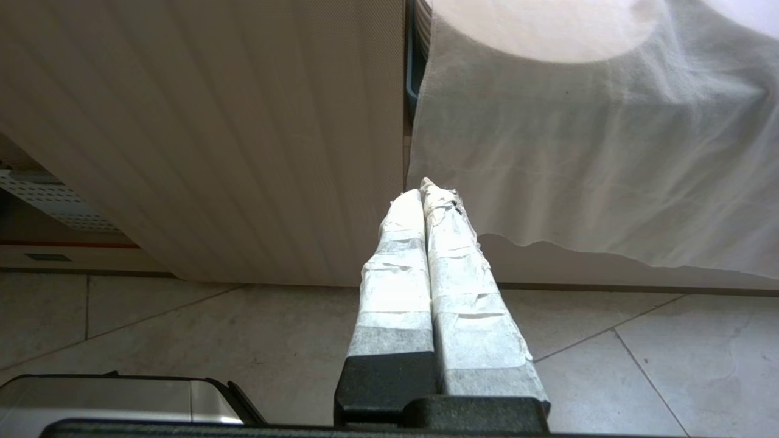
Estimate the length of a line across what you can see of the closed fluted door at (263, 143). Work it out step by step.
Real size ≈ 40.2 cm
Opposite edges: (16, 143), (402, 143)
Apparent size = 402 - 16 = 386 px
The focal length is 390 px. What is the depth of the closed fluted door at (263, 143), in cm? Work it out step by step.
Distance from the camera = focal length * real size / apparent size = 390 * 40.2 / 386 = 40.6 cm
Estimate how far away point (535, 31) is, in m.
0.36
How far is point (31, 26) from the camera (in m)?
0.29
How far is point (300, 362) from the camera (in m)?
0.68
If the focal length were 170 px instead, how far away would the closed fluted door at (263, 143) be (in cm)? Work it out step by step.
Distance from the camera = focal length * real size / apparent size = 170 * 40.2 / 386 = 17.7 cm
